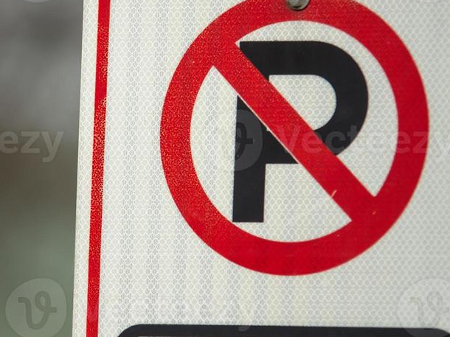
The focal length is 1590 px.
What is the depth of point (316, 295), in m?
1.08
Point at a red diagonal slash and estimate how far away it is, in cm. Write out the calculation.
Pixel: (293, 131)
Edge pixels: (215, 47), (367, 214)
Size in the image = √((367 − 215)² + (214 − 47)²) = 226 px
Actual size ≈ 15.6 cm
Depth = focal length × actual size ÷ size in the image = 1590 × 15.6 ÷ 226 = 109.8 cm
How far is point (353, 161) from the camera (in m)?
1.09
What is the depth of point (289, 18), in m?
1.12
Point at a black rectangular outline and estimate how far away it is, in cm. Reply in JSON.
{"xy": [285, 334], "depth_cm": 108.1}
